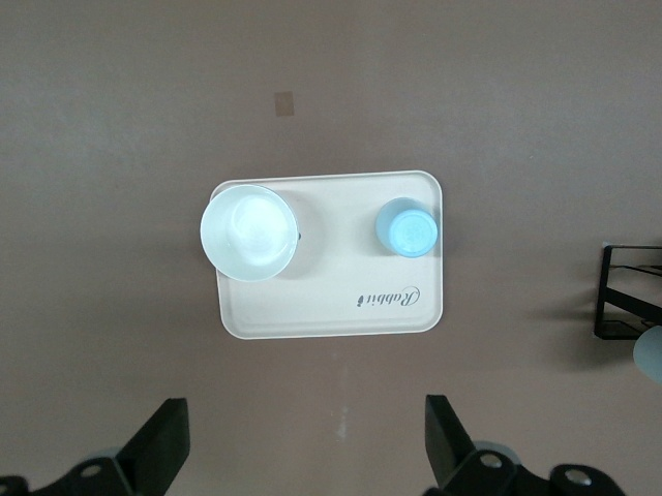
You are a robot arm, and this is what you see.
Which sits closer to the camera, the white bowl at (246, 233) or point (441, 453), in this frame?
Point (441, 453)

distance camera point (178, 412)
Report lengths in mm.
140 millimetres

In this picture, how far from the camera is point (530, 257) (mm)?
546 millimetres

